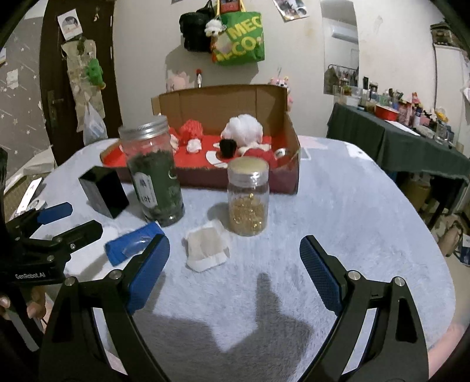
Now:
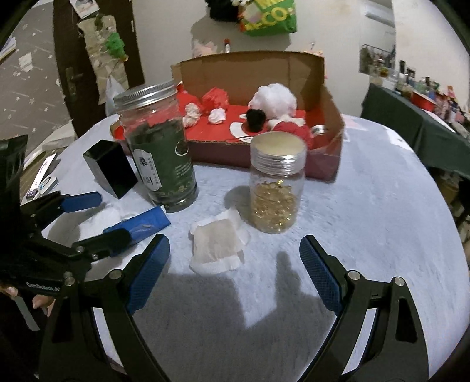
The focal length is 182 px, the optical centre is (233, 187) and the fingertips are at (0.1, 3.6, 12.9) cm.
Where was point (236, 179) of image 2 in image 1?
[215, 198]
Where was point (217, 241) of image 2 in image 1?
[207, 243]
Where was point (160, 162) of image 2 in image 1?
[156, 184]
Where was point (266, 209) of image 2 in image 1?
[242, 216]
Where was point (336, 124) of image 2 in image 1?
[295, 146]
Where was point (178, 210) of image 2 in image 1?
[170, 225]
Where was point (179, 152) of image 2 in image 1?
[172, 175]
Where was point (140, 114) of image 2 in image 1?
[140, 145]
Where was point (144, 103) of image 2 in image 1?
[145, 136]
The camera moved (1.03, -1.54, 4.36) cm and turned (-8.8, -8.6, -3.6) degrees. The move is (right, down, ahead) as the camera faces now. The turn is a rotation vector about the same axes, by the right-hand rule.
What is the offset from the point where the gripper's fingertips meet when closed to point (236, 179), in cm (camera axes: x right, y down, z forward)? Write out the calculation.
In image 1: (215, 198)
Lens distortion: small
Without the rotation = (215, 198) rotated by (8.8, 8.6, 3.6) degrees = (243, 170)
Parallax in y = 170 − 179 = -9 px, too small to triangulate
Estimated depth ≈ 21.3 cm
Right of the camera = (x − centre x) × depth ÷ focal length = (236 − 233) × 21.3 ÷ 182 = 0.4 cm
Down from the camera = (y − centre y) × depth ÷ focal length = (179 − 187) × 21.3 ÷ 182 = -0.9 cm
From the fingertips = (right, down, depth) − fingertips = (0.4, -0.9, 21.3) − (0.1, 3.6, 12.9) = (0.3, -4.5, 8.4) cm
If I closed now, would that point be between the fingertips? no
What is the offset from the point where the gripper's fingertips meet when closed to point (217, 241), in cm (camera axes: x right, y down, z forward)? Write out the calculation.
In image 1: (207, 243)
Lens distortion: small
Without the rotation = (207, 243) rotated by (8.8, 8.6, 3.6) degrees = (232, 212)
Parallax in y = 212 − 241 = -29 px
Pixels from centre = 212 − 187 = 25 px
Depth = (focal length × move down − pixels from centre × move ahead) ÷ parallax = (182 × (-1.54) − 25 × 4.36) ÷ (-29) = (-280.28 − 109) ÷ (-29) = -389.28 ÷ (-29) = 13.4 cm
Right of the camera = (x − centre x) × depth ÷ focal length = (217 − 233) × 13.4 ÷ 182 = -1.2 cm
Down from the camera = (y − centre y) × depth ÷ focal length = (241 − 187) × 13.4 ÷ 182 = 4.0 cm
From the fingertips = (right, down, depth) − fingertips = (-1.2, 4.0, 13.4) − (0.1, 3.6, 12.9) = (-1.3, 0.4, 0.5) cm
If I closed now, would that point be between the fingertips? yes
